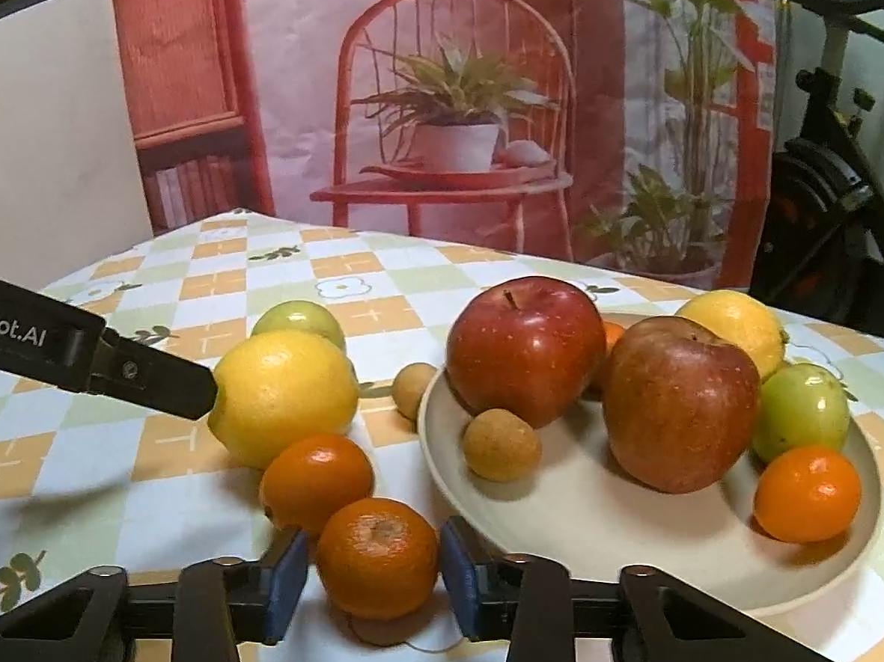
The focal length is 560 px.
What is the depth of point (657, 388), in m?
0.164
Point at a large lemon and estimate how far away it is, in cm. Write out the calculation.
Pixel: (285, 386)
Endpoints: (208, 423), (349, 362)
Span in pixels = √((349 - 208)² + (423 - 362)²) = 154 px
Real span ≈ 6.0 cm
Distance from the camera = focal length × real span / span in pixels = 560 × 6.0 / 154 = 21.8 cm
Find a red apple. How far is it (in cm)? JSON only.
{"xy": [526, 345], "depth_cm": 20.0}
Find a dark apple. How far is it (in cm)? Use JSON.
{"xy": [680, 390], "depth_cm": 16.0}
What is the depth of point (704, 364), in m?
0.159
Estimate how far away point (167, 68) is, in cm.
70.7
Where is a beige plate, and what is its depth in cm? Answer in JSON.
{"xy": [580, 515], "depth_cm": 19.0}
